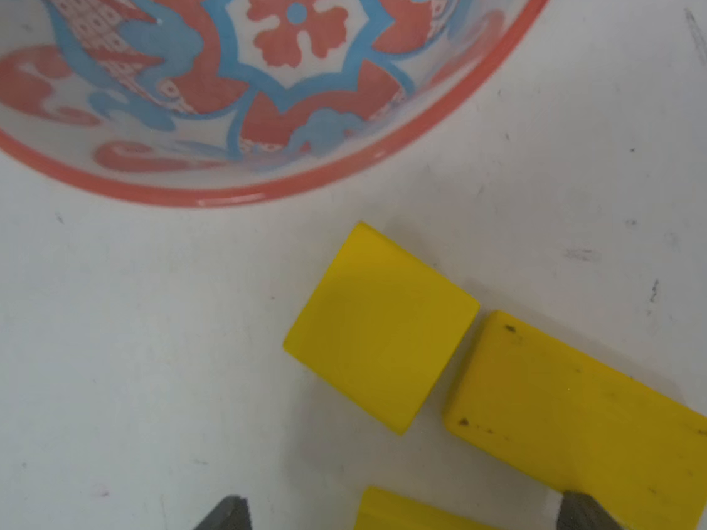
Q: If the yellow cube at (377, 332) tows the yellow block at (566, 418) behind it, which way is the pair heading in the image, right or left?
A: Left.
Q: To switch this shot from landscape to portrait, suppose you rotate it a quarter turn to the left, counterclockwise. Would the yellow block at (566, 418) then sit above or below the yellow cube at (377, 332)?
A: Above.
